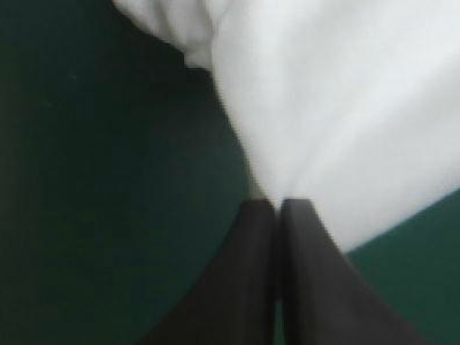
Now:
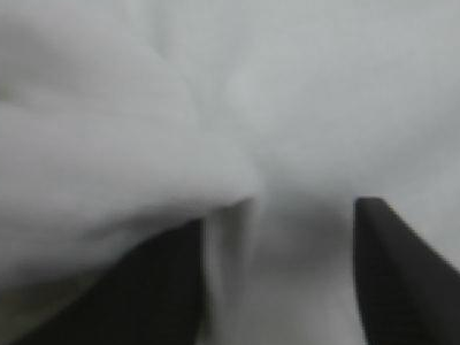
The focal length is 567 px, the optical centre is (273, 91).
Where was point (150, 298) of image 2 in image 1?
on the gripper
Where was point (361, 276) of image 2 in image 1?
on the gripper
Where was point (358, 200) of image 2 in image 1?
on the gripper
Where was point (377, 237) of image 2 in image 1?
on the gripper
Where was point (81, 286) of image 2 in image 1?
on the gripper
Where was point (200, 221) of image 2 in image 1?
on the gripper
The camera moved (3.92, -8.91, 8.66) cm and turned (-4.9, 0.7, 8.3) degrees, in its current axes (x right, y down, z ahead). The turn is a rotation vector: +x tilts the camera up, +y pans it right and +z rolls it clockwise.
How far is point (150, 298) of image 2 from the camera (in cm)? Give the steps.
Match in image 1: it moves with the camera, so can't triangulate
Estimated depth ~ 8.2 cm
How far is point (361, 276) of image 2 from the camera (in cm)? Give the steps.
Match in image 1: it moves with the camera, so can't triangulate
Estimated depth ~ 11.1 cm
